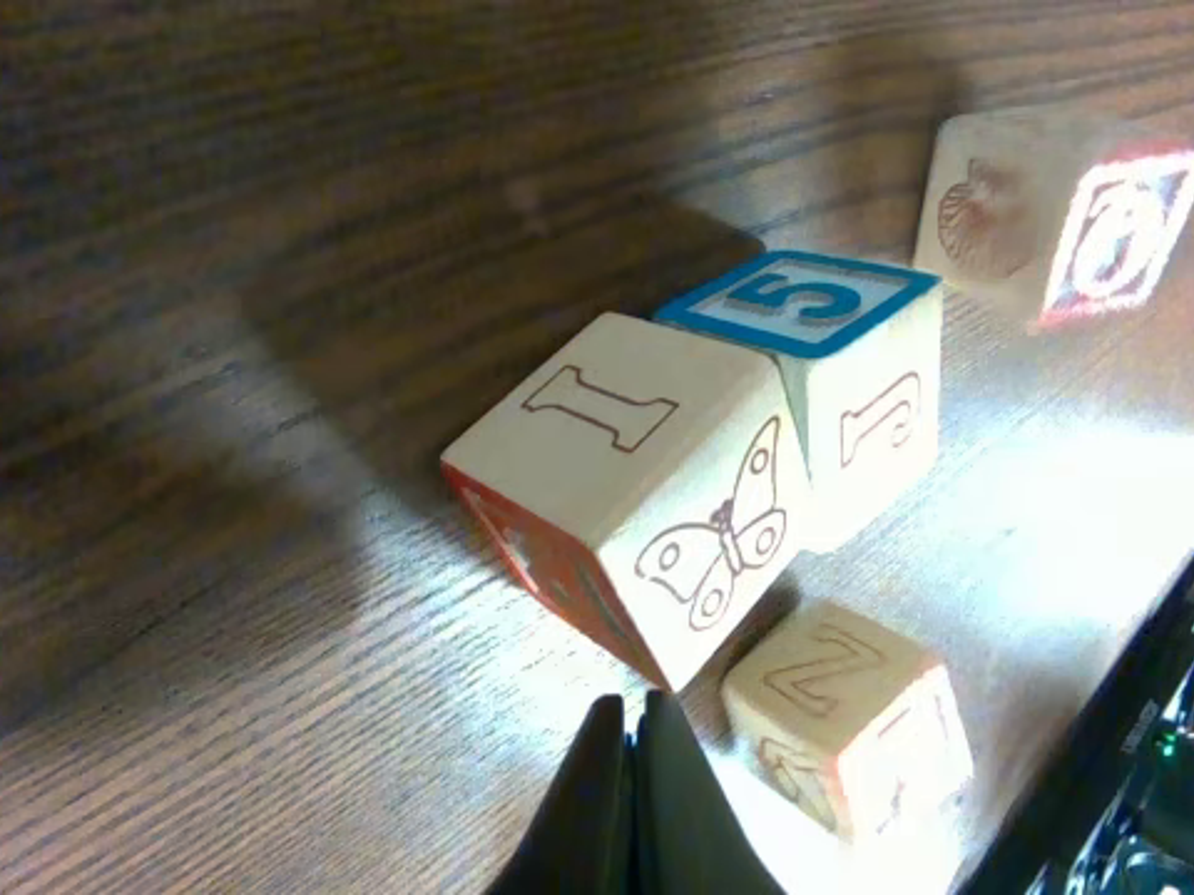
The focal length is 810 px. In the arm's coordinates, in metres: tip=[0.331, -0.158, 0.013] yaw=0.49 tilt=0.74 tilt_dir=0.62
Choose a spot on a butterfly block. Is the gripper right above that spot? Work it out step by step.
Butterfly block: pixel (625, 473)
Going straight down, the gripper lands at: (503, 632)
Offset right in the image ≈ 0.000 m
Offset up in the image ≈ 0.033 m
Image right, in the arm's axes = (cos(yaw), sin(yaw)) = (cos(0.49), sin(0.49)) = (0.882, 0.471)
Image up, in the arm's axes = (-sin(yaw), cos(yaw)) = (-0.471, 0.882)
Move = offset right × image right + offset up × image up = 0.000 × (0.882, 0.471) + 0.033 × (-0.471, 0.882) = (-0.016, 0.029) m
Target = tip + move = (0.331, -0.158) + (-0.016, 0.029) = (0.315, -0.129) m
Distance to move = √((-0.016)² + 0.029²) = 0.033 m
Lined up (within 0.02 m)? 0.033 ≥ 0.02, so no
